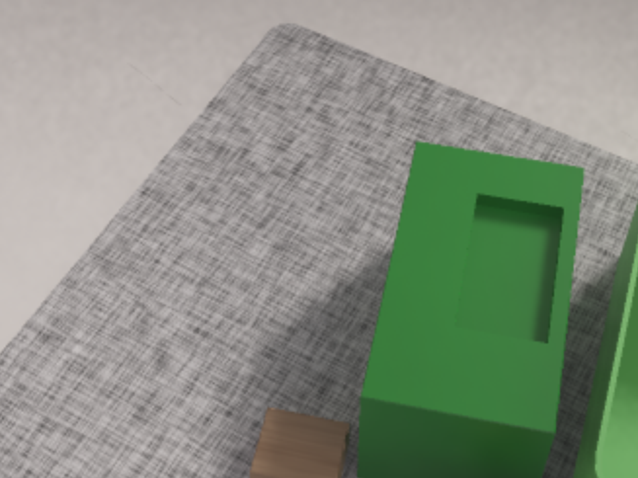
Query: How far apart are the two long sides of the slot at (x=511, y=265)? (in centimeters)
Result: Approx. 3.9 centimeters.
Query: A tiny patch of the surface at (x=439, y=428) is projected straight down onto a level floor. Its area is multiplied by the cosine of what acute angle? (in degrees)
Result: Approx. 90°.
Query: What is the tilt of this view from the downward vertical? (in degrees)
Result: Approx. 35°.
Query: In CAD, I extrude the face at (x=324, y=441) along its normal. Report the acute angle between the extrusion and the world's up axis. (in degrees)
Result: Approx. 0°.
